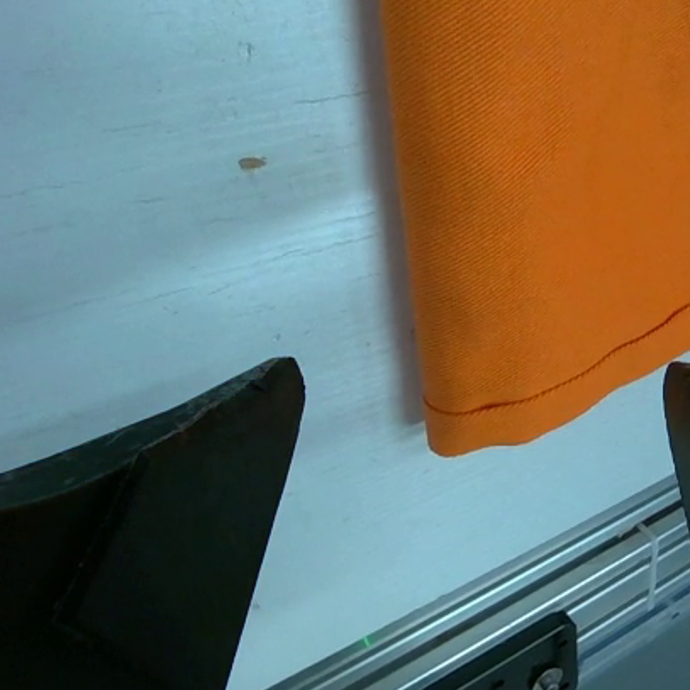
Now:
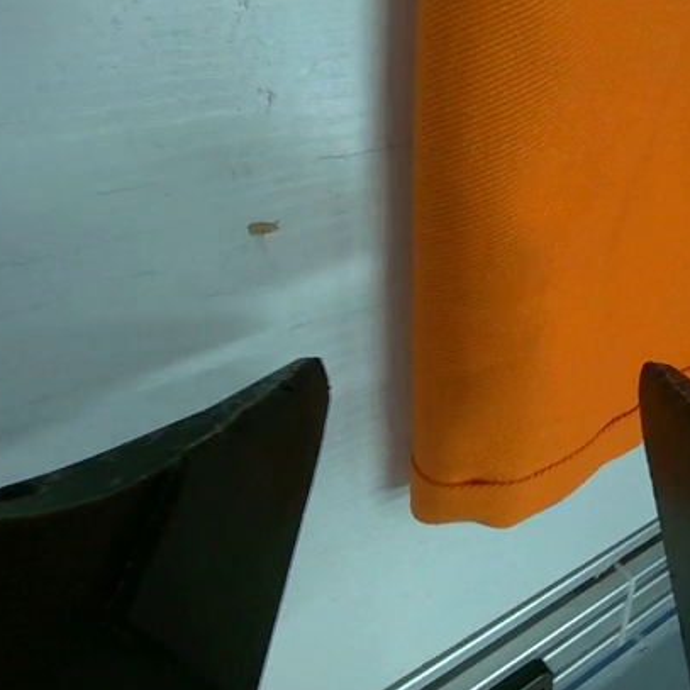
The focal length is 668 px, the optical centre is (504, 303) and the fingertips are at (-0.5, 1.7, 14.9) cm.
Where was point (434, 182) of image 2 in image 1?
[409, 139]
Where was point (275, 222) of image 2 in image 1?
[262, 158]
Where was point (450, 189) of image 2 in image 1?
[423, 144]
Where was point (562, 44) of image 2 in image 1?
[501, 10]
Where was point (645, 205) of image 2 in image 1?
[621, 147]
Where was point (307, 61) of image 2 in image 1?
[281, 19]
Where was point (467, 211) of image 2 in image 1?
[440, 163]
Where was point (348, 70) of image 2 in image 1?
[319, 25]
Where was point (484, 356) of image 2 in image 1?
[476, 289]
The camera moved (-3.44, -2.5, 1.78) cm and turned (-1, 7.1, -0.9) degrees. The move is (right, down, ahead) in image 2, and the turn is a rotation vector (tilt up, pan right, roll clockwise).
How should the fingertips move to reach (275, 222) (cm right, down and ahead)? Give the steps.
In image 1: (262, 158)
Lens distortion: small
Corrected for the turn = (262, 158) rotated by (1, -7.1, 0.9) degrees = (165, 133)
Disparity in x = 165 - 275 = -110 px
Pixels from centre = 165 - 504 = -339 px
Depth = (focal length · move right - pixels from centre · move ahead) / disparity = (668 · (-3.44) - (-339) · 1.78) / (-110) = (-2297.92 - (-603.42)) / (-110) = -1694.5 / (-110) = 15.4 cm
Right of the camera = (x - centre x) · depth / focal length = (275 - 504) · 15.4 / 668 = -5.3 cm
Down from the camera = (y - centre y) · depth / focal length = (222 - 303) · 15.4 / 668 = -1.9 cm
From the fingertips = (right, down, depth) - fingertips = (-5.3, -1.9, 15.4) - (-0.5, 1.7, 14.9) = (-4.8, -3.6, 0.5) cm
Between the fingers? no
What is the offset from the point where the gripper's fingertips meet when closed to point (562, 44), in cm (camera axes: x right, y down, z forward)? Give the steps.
In image 1: (501, 10)
Lens distortion: small
Corrected for the turn = (501, 10) rotated by (1, -7.1, 0.9) degrees = (422, -7)
Disparity in x = 422 - 562 = -140 px
Pixels from centre = 422 - 504 = -82 px
Depth = (focal length · move right - pixels from centre · move ahead) / disparity = (668 · (-3.44) - (-82) · 1.78) / (-140) = (-2297.92 - (-145.96)) / (-140) = -2151.96 / (-140) = 15.4 cm
Right of the camera = (x - centre x) · depth / focal length = (562 - 504) · 15.4 / 668 = 1.3 cm
Down from the camera = (y - centre y) · depth / focal length = (44 - 303) · 15.4 / 668 = -6.0 cm
From the fingertips = (right, down, depth) - fingertips = (1.3, -6.0, 15.4) - (-0.5, 1.7, 14.9) = (1.8, -7.7, 0.5) cm
Between the fingers? no
